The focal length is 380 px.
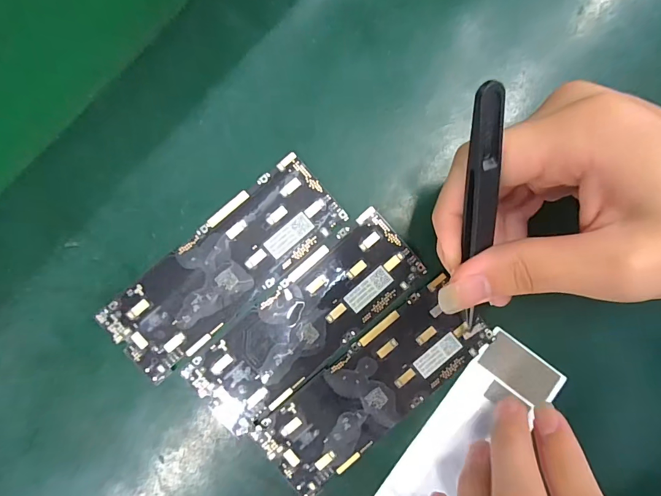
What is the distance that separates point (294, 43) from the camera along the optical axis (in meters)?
0.194

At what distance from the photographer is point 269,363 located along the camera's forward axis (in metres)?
0.196

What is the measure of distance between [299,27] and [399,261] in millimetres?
128

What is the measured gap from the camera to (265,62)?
0.634 feet

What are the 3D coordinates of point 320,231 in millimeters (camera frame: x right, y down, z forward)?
(-4, -8, 195)

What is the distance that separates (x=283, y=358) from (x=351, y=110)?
0.130 metres

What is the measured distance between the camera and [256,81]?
19.4cm

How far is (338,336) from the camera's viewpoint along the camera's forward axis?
0.634 ft

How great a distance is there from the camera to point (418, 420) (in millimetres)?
190

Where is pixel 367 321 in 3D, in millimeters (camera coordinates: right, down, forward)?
(19, 37, 192)

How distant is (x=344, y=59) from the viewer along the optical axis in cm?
19.5

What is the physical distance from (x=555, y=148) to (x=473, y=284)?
5.7 centimetres

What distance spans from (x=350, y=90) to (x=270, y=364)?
144mm

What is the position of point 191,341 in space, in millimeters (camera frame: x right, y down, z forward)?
(-68, 46, 199)

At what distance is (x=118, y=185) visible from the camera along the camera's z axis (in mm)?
201

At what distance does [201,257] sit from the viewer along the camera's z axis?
199 millimetres

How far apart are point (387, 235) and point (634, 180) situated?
106 millimetres

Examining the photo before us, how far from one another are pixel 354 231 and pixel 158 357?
0.115 meters
